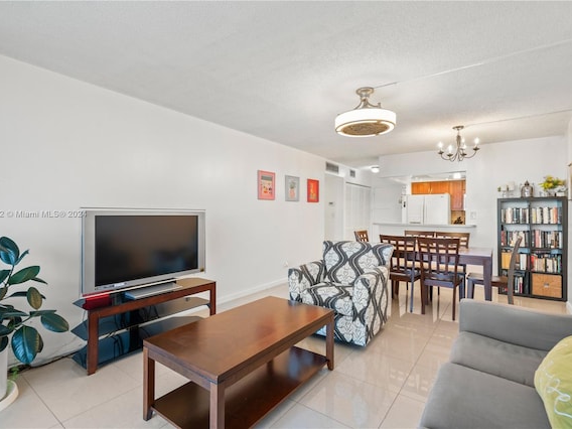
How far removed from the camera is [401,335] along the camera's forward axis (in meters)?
2.97

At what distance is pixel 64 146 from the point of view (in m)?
2.55

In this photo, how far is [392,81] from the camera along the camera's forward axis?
2.64 metres

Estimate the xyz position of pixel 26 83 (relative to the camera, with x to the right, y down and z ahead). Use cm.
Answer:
(-202, -102, 235)

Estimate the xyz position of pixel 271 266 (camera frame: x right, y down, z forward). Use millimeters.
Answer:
(-237, 821, 4855)

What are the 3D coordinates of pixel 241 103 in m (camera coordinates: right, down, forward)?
(-0.47, -1.16, 3.18)

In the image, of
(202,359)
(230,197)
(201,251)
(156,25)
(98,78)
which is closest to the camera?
(202,359)

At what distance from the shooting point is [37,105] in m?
2.41

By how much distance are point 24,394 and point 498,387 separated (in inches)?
108

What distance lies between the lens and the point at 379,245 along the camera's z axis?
332cm

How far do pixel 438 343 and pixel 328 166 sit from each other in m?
4.25

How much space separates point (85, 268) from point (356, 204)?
247 inches

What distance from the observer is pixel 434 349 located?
268cm

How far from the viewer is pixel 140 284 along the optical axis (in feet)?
8.64

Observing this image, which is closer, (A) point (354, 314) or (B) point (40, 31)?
(B) point (40, 31)

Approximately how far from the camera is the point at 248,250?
439 centimetres

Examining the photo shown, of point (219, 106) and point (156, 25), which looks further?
point (219, 106)

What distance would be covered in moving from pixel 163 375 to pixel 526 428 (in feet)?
7.08

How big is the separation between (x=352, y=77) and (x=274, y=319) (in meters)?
2.02

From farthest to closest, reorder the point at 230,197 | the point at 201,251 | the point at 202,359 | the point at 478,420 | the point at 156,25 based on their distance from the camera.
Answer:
the point at 230,197 → the point at 201,251 → the point at 156,25 → the point at 202,359 → the point at 478,420

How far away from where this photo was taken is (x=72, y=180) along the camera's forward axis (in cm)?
260

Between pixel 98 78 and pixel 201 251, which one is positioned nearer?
pixel 98 78

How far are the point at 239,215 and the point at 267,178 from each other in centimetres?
83
